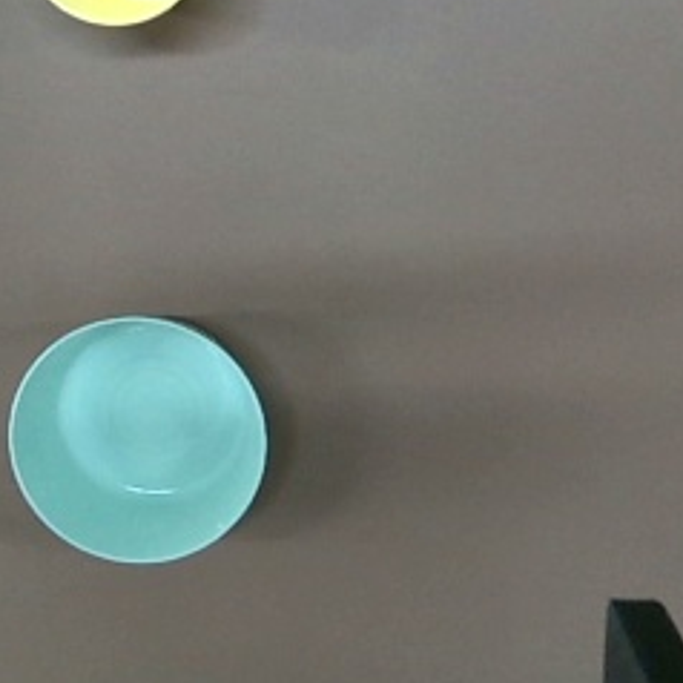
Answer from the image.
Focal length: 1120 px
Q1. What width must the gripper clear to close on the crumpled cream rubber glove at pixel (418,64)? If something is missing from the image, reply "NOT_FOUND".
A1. NOT_FOUND

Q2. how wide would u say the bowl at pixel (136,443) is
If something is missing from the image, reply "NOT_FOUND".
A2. roughly 0.120 m

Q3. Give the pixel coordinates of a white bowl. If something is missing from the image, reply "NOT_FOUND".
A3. NOT_FOUND

